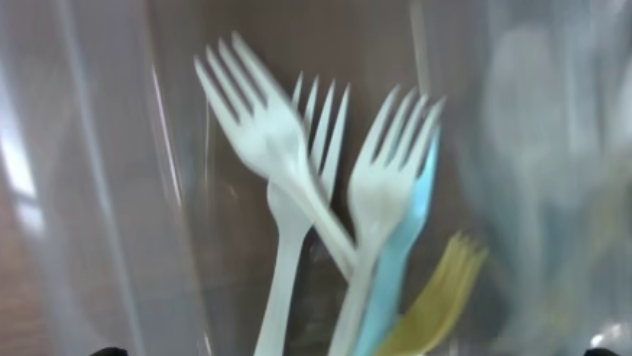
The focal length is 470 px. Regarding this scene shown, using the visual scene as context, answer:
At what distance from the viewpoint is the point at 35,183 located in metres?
0.196

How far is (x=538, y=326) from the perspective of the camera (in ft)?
0.705

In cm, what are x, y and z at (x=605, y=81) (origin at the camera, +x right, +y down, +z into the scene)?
(13.2, -4.4, 20.4)

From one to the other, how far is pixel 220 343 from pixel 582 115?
0.192 m

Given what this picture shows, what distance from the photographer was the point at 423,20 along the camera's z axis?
19.7 centimetres

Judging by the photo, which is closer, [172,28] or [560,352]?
[172,28]

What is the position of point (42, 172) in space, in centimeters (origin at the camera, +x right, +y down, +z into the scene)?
(-10.8, -0.2, 19.6)

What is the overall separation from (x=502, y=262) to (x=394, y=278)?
0.171ft

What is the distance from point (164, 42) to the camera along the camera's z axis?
19.3 centimetres

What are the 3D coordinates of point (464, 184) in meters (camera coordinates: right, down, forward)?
(0.067, 0.003, 0.206)

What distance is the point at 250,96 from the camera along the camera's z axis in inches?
7.75

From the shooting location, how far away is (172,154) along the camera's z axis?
0.198 metres

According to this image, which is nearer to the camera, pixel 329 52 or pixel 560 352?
pixel 329 52

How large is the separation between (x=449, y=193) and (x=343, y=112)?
0.059 metres

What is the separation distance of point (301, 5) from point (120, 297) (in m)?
0.142

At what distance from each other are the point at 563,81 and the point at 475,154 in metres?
0.052

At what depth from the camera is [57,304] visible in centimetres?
20.1

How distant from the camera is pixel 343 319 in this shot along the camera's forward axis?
0.685 feet

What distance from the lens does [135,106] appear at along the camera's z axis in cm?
19.5

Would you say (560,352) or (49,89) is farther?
(560,352)

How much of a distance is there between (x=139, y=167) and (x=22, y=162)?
0.044m
